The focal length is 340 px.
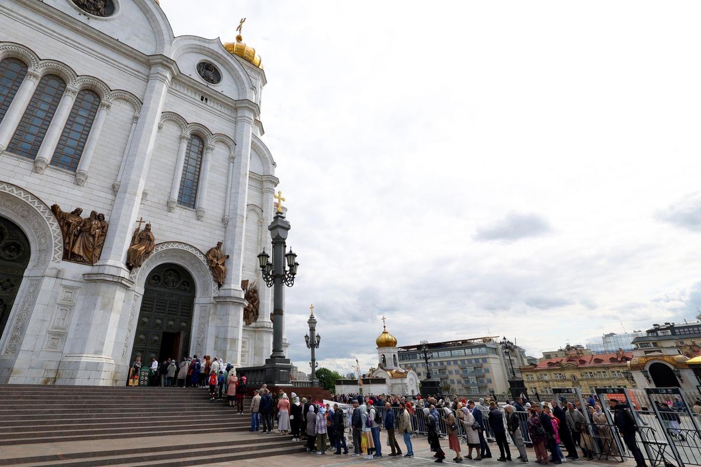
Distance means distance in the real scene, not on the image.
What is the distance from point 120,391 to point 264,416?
16.5 feet

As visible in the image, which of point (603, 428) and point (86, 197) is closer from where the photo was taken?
point (603, 428)

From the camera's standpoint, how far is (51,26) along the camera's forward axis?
15328 mm

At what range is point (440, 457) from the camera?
7.95m

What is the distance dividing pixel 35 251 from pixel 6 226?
1.32 metres

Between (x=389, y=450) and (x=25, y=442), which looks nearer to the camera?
(x=25, y=442)

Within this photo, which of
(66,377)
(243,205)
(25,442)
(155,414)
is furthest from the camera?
(243,205)

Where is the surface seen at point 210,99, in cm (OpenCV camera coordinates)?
(-833, -798, 2027)

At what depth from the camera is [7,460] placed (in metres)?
5.59

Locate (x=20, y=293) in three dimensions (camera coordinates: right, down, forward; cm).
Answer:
(-1158, 212, 1195)

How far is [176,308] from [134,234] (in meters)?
3.76

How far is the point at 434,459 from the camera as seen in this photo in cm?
834

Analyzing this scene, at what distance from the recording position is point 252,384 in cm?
1177

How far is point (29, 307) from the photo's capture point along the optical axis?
11828 mm

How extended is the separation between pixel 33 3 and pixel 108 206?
9.68 m

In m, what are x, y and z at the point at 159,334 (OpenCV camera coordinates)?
(-8.24, 4.38, 14.72)

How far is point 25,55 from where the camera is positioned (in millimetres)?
14227

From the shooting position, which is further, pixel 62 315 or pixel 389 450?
pixel 62 315

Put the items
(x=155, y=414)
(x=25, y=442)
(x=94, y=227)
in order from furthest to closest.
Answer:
(x=94, y=227) > (x=155, y=414) > (x=25, y=442)

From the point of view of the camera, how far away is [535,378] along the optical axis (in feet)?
162

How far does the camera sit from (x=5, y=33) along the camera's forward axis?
46.1 ft

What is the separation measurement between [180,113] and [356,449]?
18149mm

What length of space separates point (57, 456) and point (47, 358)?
7.63 metres
